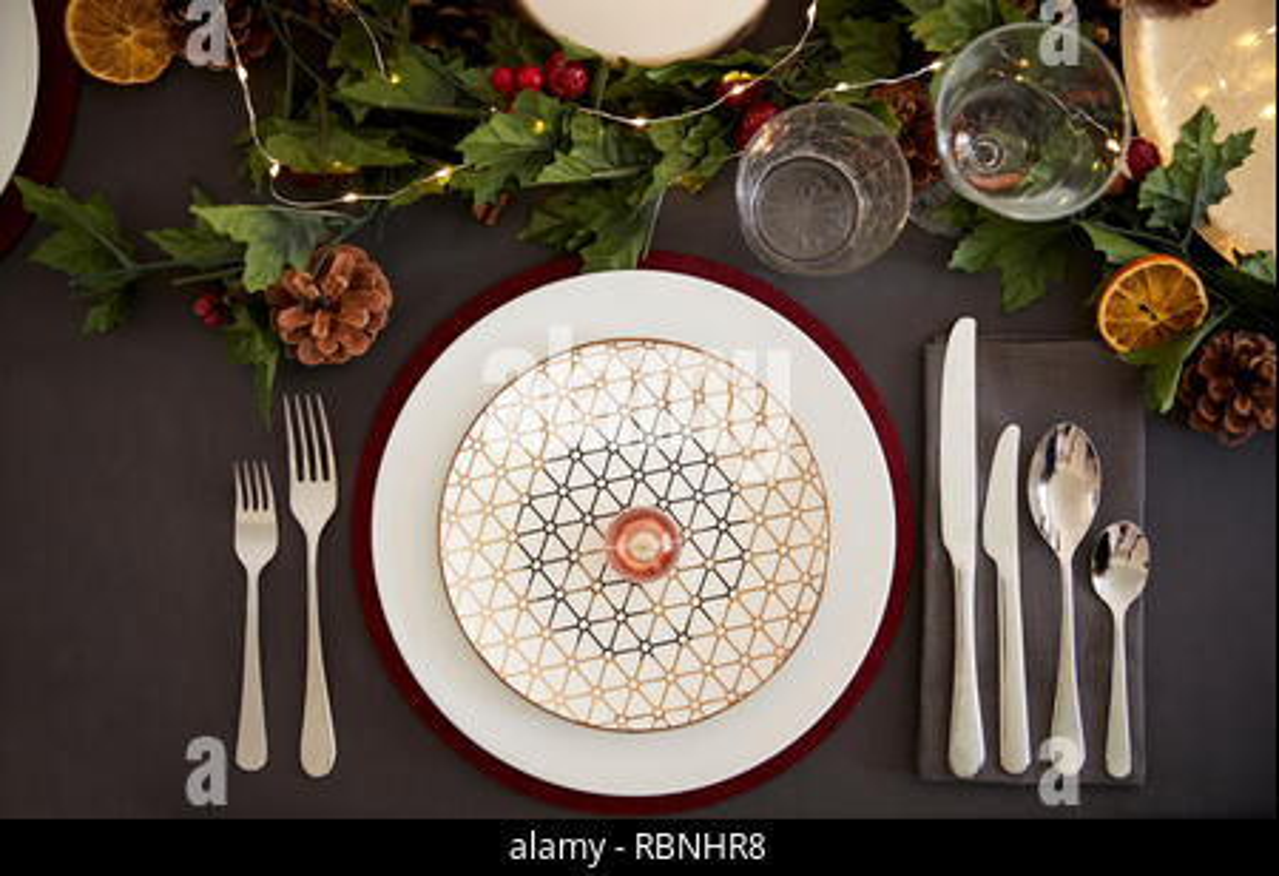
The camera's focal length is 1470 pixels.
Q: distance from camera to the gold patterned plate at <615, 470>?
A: around 77.1 cm
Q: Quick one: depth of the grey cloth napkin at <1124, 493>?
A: around 78.2 cm
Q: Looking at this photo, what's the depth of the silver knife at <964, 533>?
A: around 77.1 cm
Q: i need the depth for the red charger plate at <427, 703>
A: around 77.8 cm
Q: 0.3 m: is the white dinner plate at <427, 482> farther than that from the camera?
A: yes
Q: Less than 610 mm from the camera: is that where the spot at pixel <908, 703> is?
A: no
